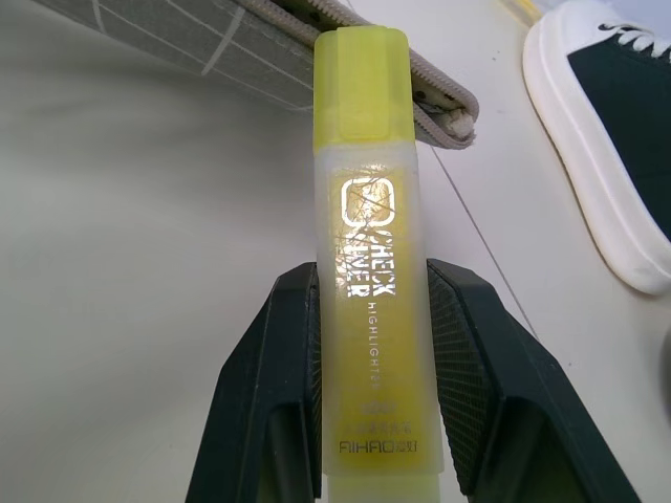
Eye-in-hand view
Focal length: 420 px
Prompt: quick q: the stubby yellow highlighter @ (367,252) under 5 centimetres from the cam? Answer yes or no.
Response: no

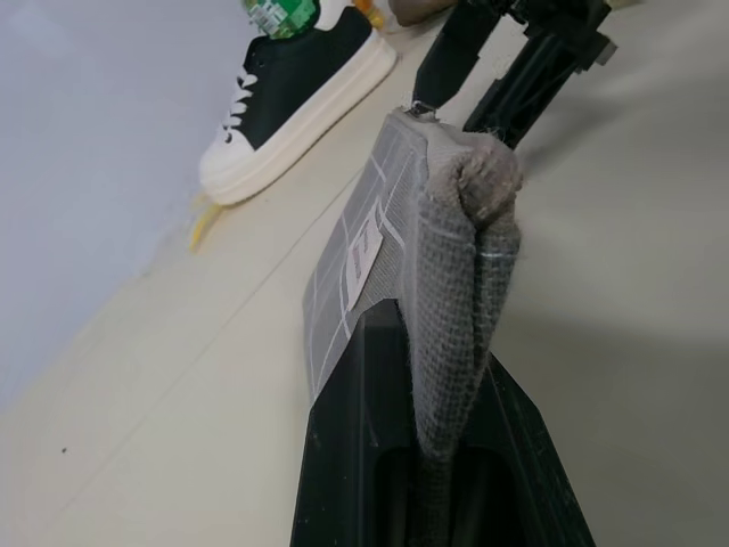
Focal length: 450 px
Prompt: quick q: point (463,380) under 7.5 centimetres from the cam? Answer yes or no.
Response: yes

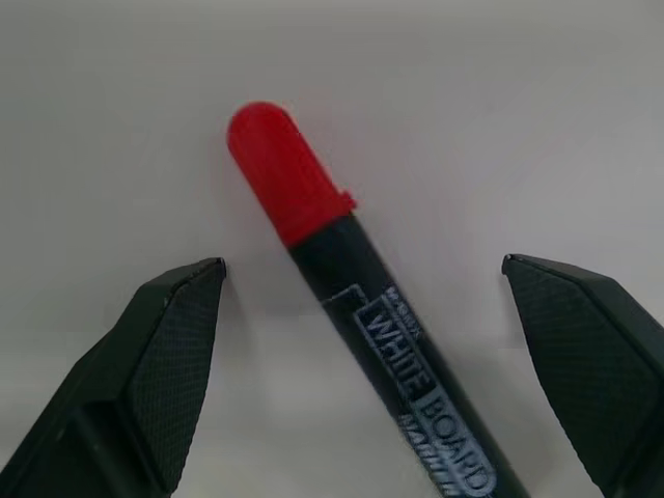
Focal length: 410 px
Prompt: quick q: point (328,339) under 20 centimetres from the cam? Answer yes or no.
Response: yes

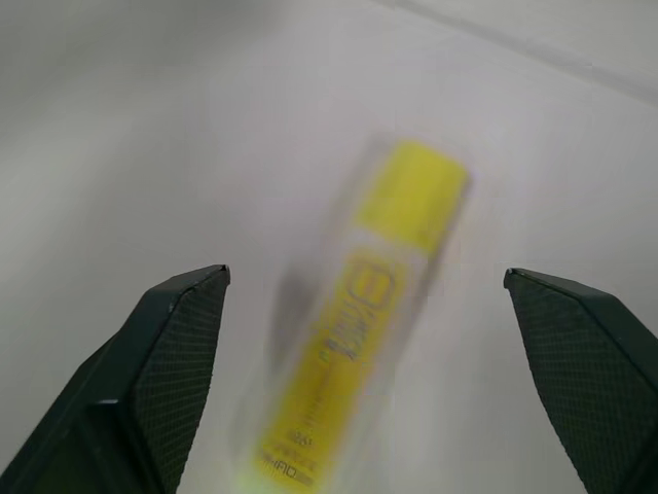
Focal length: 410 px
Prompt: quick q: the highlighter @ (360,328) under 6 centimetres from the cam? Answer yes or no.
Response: no

